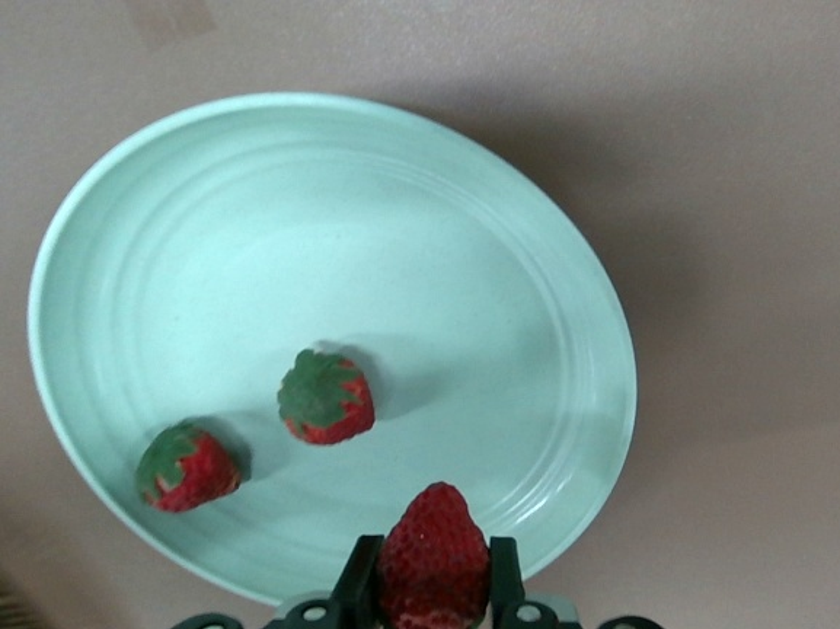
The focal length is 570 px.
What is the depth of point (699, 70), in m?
0.161
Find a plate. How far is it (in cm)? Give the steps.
Location: (256, 229)
Edges: (36, 374), (620, 310)
Apparent size = √((620 - 36)² + (374 - 310)²) = 587 px
Real size ≈ 18.8 cm
Depth = focal length · real size / apparent size = 570 · 18.8 / 587 = 18.3 cm
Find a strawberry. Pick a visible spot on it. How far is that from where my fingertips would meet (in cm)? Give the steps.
Where the fingertips would meet: pixel (435, 569), depth ≈ 16.4 cm
Strawberry: pixel (431, 568), depth ≈ 13.9 cm
Forward = object depth - fingertip depth = 13.9 - 16.4 = -2.5 cm
Right of the fingertips ≈ 0.1 cm
Down from the fingertips ≈ -1.0 cm
Total distance = √(forward² + right² + down²) = √((-2.5)² + 0.1² + (-1.0)²) = 2.7 cm
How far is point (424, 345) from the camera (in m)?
0.201
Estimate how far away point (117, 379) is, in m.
0.201
